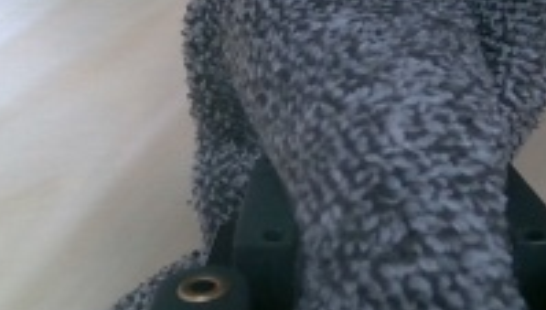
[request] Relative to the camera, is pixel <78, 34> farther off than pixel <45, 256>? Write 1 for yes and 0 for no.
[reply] 1
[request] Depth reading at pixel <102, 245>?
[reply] about 6.1 in
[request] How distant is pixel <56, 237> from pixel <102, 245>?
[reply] about 0.5 in
